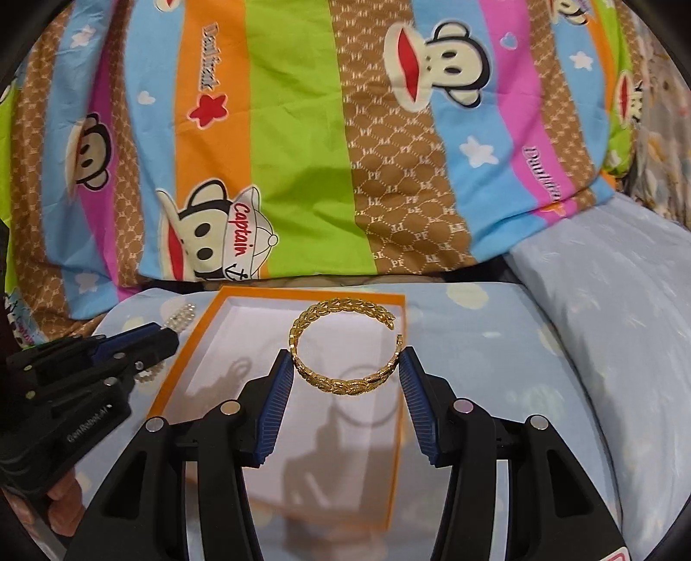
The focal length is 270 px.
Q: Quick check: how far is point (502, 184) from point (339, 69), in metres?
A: The distance is about 0.311 metres.
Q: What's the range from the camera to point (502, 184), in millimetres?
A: About 336 millimetres from the camera.
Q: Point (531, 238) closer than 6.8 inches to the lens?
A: No
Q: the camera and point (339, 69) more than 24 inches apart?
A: No
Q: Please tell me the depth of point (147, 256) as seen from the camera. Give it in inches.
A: 15.0 inches.
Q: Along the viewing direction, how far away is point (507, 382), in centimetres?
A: Roughly 19.9 centimetres from the viewpoint.
